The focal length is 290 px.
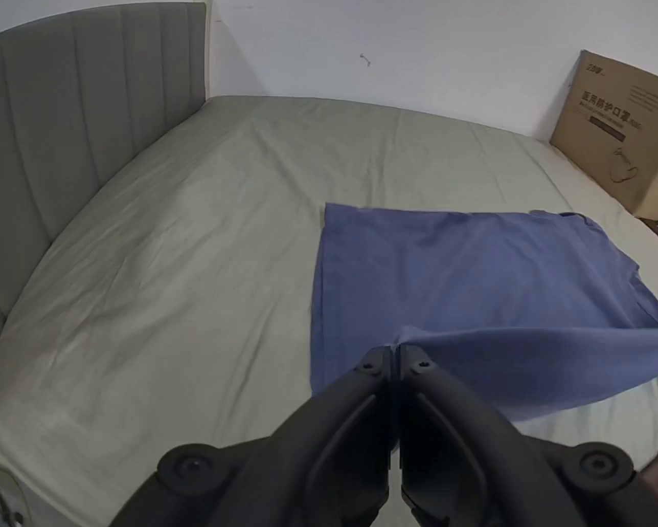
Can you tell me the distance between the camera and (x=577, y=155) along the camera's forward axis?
83.2 centimetres

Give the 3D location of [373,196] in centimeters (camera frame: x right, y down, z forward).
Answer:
(7.8, -12.0, 50.3)

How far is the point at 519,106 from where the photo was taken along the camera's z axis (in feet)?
2.986

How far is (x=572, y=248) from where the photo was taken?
42.7 cm

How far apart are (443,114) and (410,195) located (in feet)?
2.370

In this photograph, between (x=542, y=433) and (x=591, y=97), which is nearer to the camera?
(x=542, y=433)

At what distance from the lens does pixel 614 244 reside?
45.3 centimetres

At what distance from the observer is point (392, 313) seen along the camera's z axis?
0.332 metres

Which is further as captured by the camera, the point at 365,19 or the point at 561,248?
the point at 365,19

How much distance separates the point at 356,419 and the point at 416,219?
16.79 inches

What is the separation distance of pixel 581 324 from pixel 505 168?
1.722ft

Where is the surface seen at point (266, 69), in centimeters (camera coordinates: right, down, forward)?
(-26.4, -68.7, 89.6)

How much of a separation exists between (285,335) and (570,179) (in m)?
0.959

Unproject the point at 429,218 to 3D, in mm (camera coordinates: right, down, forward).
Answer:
(167, -74, 460)

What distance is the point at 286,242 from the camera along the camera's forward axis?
40.9 centimetres

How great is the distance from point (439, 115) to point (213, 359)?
112.2cm

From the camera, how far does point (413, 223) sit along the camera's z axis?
0.449 meters

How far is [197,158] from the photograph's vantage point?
0.575 meters

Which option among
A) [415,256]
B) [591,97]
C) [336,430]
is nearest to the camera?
[336,430]

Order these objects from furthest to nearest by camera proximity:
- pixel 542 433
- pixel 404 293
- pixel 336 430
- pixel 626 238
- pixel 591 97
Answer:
1. pixel 591 97
2. pixel 626 238
3. pixel 404 293
4. pixel 542 433
5. pixel 336 430

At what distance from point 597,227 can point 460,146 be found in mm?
454

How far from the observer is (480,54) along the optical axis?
2.581 feet

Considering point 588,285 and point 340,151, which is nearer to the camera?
point 588,285
